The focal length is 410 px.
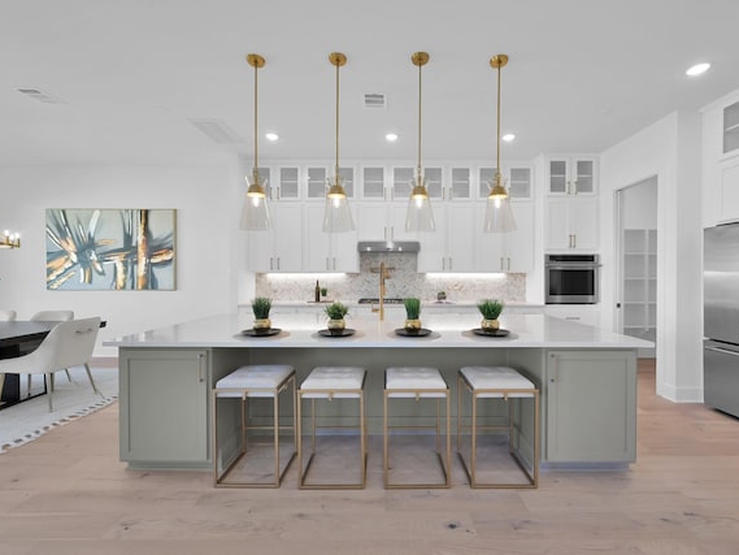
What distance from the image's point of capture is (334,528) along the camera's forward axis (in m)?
2.05

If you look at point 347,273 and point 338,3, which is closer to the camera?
point 338,3

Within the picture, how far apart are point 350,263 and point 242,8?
134 inches

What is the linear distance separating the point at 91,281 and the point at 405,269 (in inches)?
177

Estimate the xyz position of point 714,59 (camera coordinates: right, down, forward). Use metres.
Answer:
(2.54, -1.61, 2.91)

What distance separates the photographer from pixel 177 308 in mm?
6003

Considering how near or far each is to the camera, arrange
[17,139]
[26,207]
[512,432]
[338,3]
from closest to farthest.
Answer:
[338,3], [512,432], [17,139], [26,207]

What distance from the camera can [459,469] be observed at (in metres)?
2.60

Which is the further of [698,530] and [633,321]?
[633,321]

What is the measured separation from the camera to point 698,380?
153 inches

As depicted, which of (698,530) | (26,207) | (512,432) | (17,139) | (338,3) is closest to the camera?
(698,530)

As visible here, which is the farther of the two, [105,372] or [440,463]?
[105,372]

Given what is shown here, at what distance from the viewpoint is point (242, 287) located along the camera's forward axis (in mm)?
5452

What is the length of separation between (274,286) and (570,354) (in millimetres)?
4268

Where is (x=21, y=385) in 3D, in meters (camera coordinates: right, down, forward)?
(-3.90, 1.21, 4.71)

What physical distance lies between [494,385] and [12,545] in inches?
99.3

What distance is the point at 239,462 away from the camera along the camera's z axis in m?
2.77

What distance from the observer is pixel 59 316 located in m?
4.87

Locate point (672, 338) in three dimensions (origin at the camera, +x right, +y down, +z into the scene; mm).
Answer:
(3003, 604, 3933)

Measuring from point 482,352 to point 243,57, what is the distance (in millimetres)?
2773

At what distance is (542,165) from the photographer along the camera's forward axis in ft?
17.2

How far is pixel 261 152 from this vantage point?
5.21 m

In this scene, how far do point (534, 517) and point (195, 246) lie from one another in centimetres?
544
